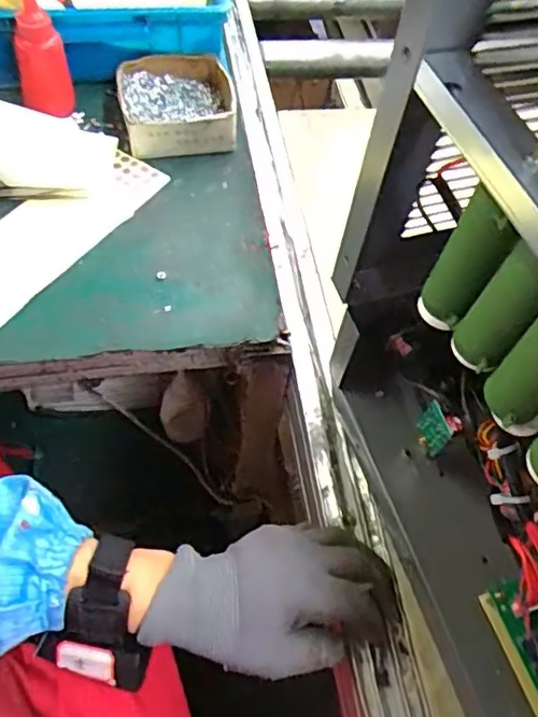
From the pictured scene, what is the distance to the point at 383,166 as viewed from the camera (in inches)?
13.63

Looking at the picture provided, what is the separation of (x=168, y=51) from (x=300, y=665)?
58.9 cm

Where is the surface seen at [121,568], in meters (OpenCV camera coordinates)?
(-0.087, 0.123, 0.373)

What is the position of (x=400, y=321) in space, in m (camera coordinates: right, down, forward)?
(0.098, -0.028, 0.459)

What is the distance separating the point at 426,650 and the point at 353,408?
17.3 centimetres

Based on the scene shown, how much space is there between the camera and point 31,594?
1.187 feet

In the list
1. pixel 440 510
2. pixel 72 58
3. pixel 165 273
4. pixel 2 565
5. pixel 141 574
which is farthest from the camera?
pixel 72 58

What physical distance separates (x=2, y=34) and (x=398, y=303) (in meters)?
0.457

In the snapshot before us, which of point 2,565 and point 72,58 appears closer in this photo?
point 2,565

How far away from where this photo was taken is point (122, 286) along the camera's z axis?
52.4 centimetres

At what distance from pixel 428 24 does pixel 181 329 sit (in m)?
0.293

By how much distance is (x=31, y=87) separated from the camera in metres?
0.614

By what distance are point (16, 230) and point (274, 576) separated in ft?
1.234

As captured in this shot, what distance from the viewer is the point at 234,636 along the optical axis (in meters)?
0.372

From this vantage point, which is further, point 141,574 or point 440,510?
point 440,510

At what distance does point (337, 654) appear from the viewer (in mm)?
405

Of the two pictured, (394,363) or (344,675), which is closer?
(344,675)

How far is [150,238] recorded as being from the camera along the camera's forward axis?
21.71 inches

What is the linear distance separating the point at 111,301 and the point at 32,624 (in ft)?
0.816

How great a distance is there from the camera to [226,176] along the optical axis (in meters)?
0.604

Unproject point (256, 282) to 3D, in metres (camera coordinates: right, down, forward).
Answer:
(-0.011, -0.067, 0.546)

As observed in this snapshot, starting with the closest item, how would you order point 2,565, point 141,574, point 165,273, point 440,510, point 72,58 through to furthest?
point 2,565
point 141,574
point 440,510
point 165,273
point 72,58

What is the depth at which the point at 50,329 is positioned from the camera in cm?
49.1
